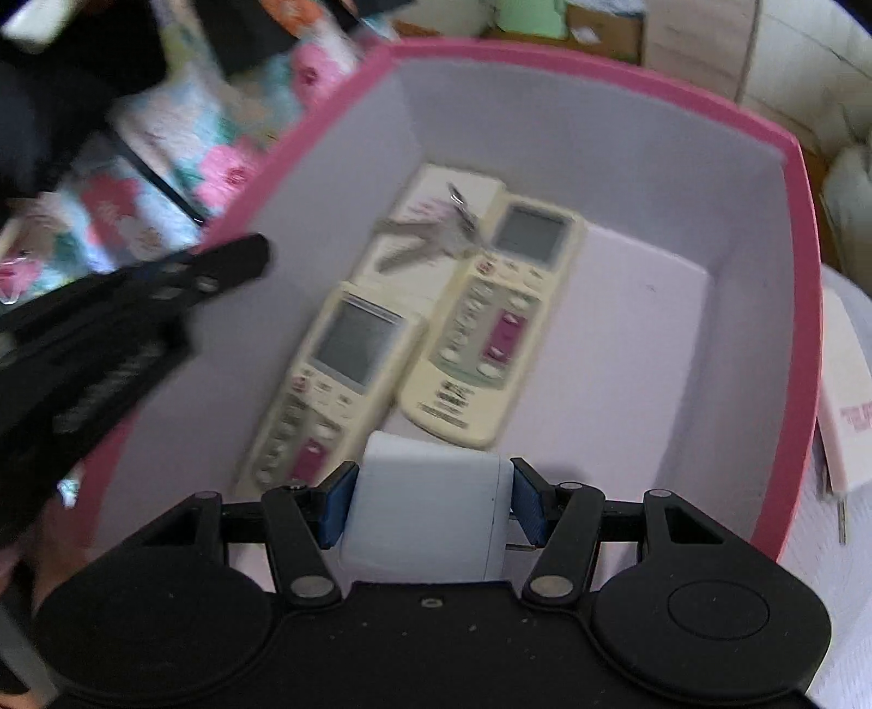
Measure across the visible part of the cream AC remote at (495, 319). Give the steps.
True span ≈ 5.0 cm
Opposite edges: (443, 296), (539, 339)
Span in pixels = sqrt((539 - 443)^2 + (339 - 296)^2) = 105 px
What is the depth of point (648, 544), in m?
0.065
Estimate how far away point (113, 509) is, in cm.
11.7
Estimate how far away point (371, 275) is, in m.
0.203
